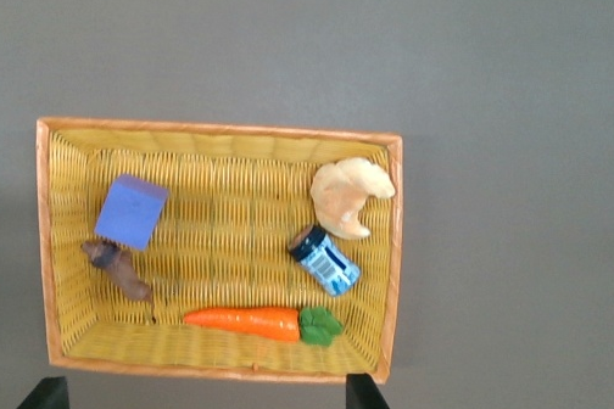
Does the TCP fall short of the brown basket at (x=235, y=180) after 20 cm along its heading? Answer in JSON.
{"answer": true}
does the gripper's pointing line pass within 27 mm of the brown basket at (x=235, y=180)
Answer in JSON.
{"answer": false}
